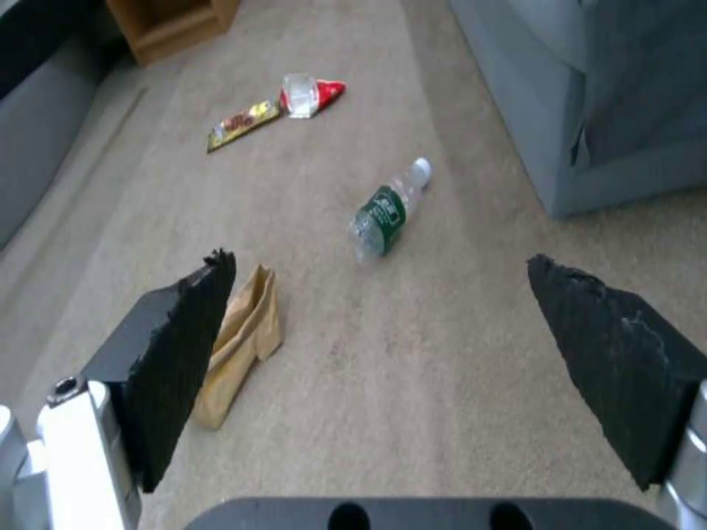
Prompt: The spot at pixel column 92, row 118 is how far from the camera?
A: 131.2 cm
B: 255.5 cm
C: 34.6 cm
D: 67.4 cm
Response: A: 131.2 cm

Prompt: The yellow-brown snack wrapper at column 242, row 124 is how far from the camera?
A: 42.1 cm
B: 8.8 cm
C: 91.8 cm
D: 19.3 cm
Response: C: 91.8 cm

Prompt: The red-and-white packet at column 309, row 93 is how far from the camera?
A: 86.0 cm
B: 155.1 cm
C: 47.7 cm
Response: A: 86.0 cm

Prompt: The spot at pixel column 417, row 177 is how far from the camera?
A: 95.3 cm
B: 59.6 cm
Response: B: 59.6 cm

